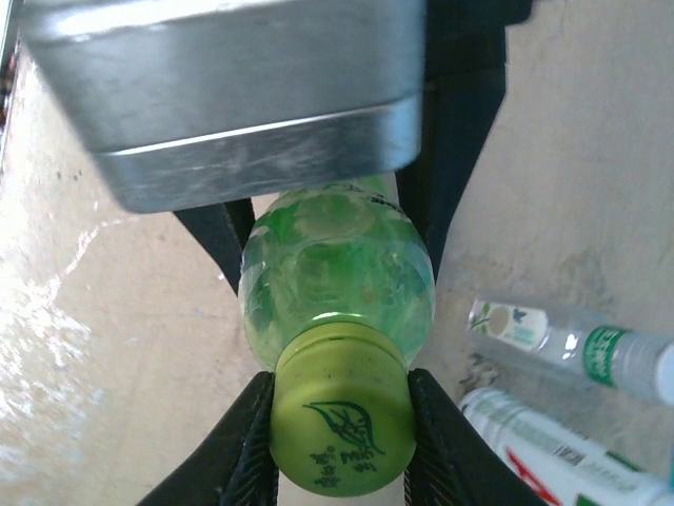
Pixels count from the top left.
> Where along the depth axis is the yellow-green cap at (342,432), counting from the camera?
2.9 inches
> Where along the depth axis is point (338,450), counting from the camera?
3.0 inches
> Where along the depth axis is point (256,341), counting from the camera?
4.5 inches
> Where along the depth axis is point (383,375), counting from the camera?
3.2 inches
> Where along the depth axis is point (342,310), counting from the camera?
4.0 inches
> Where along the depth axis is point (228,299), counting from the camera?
11.8 inches
